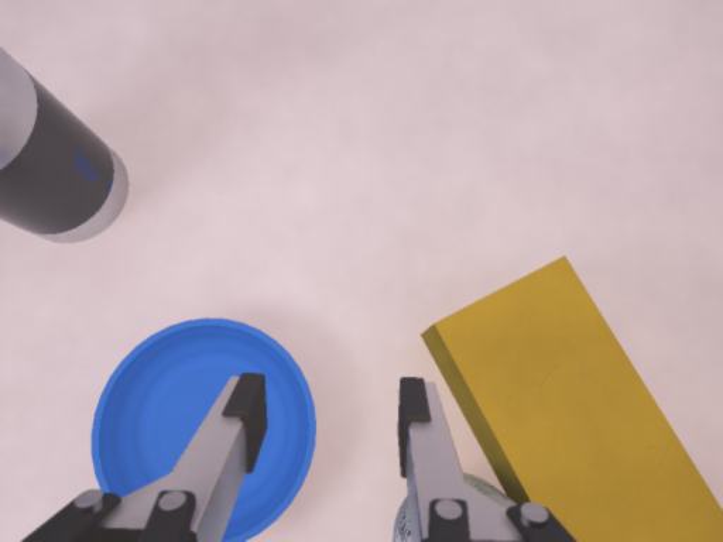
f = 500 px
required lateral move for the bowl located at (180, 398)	left
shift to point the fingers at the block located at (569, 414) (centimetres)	right: 8 and down: 2
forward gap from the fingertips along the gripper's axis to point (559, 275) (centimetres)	6
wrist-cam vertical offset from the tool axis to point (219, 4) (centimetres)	up: 13
